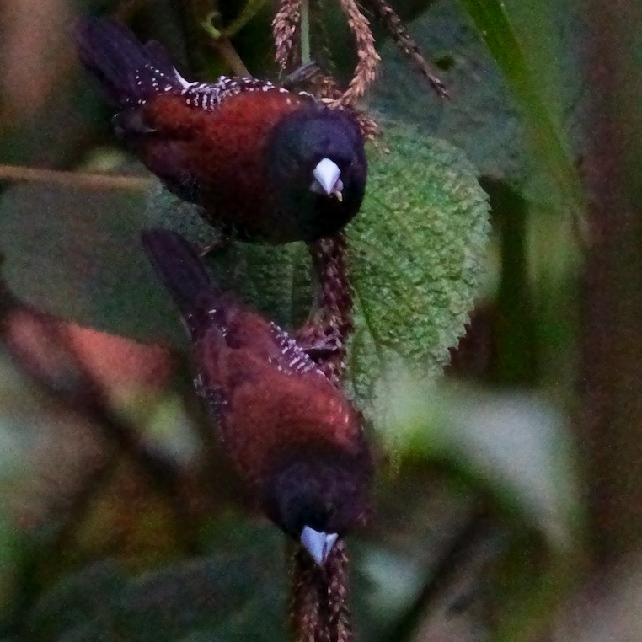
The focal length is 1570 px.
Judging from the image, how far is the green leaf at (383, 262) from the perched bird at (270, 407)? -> ~2 in
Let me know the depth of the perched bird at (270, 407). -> ~16 in
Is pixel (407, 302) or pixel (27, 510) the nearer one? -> Pixel (407, 302)
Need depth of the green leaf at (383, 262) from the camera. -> ~14 in
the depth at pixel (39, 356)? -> ~20 in
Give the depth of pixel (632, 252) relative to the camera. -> ~13 in
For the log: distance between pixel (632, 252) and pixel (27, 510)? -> ~9 in
